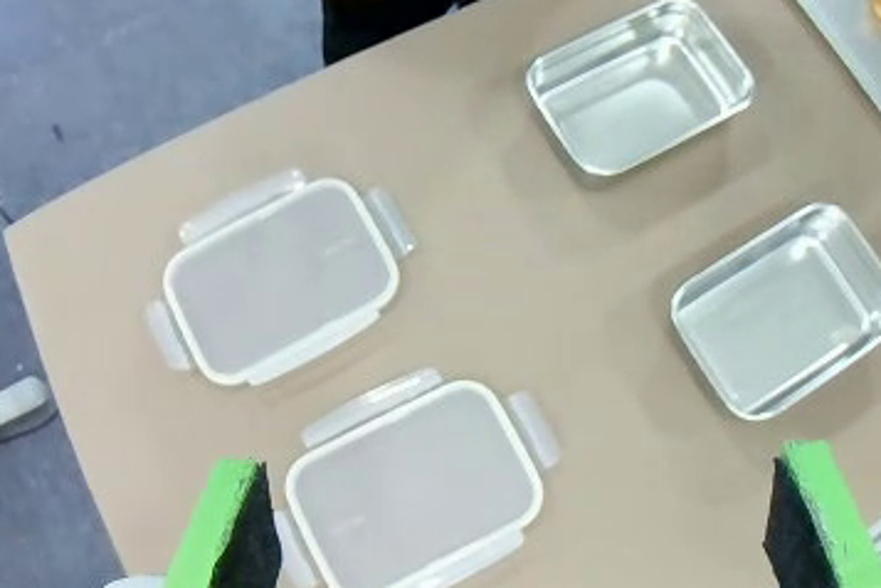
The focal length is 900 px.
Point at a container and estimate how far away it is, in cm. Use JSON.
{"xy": [788, 310], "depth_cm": 75.6}
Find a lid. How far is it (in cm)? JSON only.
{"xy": [428, 483], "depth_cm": 69.1}
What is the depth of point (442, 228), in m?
0.767
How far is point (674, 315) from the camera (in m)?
0.697
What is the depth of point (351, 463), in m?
0.693
